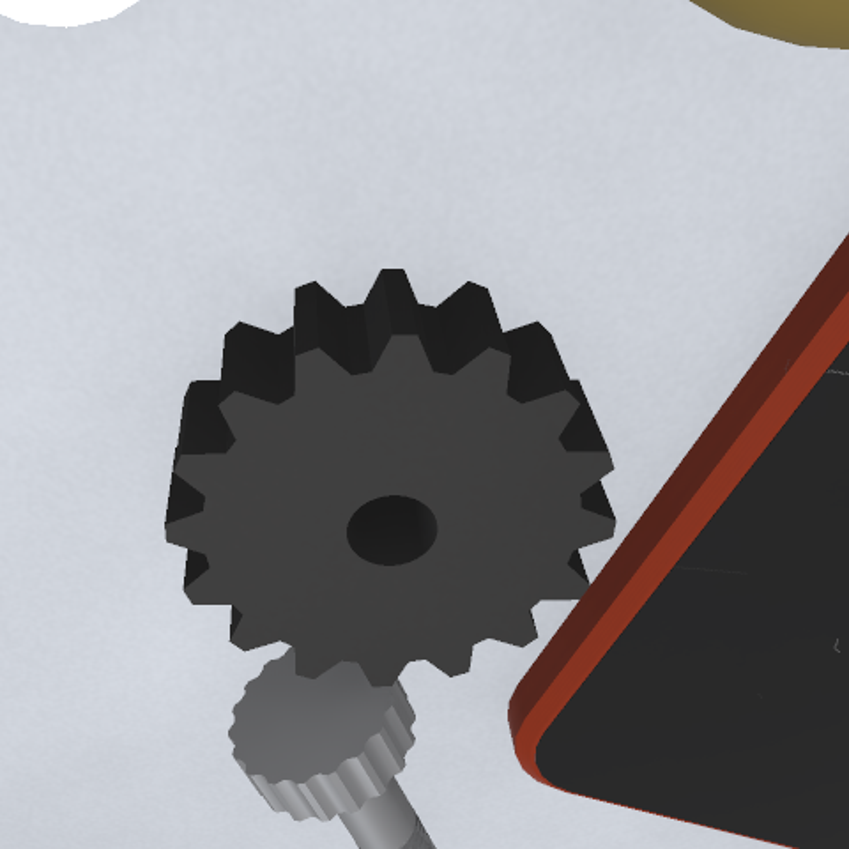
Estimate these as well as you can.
Question: How far is the gear beyond where the jaws currently end, along the gripper axis? Report lengths in cm.
Answer: 1.0

Question: From the wrist camera view, is the point at [76, 273] on the gripper's left side?
Answer: yes

Question: How far the fingers are from the bolt? Report lengths in cm.
Answer: 2.7

Question: Which is closer to the hand's fingertips, the point at [301, 427] or the point at [144, 165]?
Answer: point at [301, 427]

